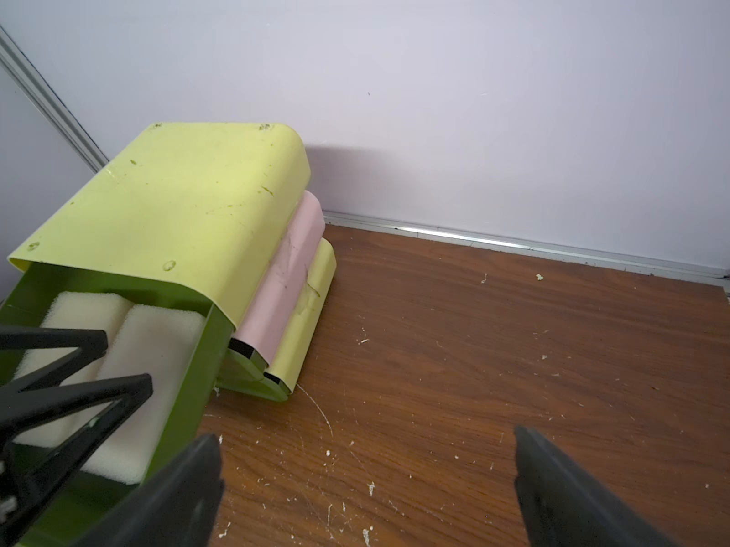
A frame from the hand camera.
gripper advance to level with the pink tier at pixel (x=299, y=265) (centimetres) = 26.7
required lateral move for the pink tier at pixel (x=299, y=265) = left
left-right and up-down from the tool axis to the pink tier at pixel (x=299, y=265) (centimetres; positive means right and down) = -7.1, 6.6
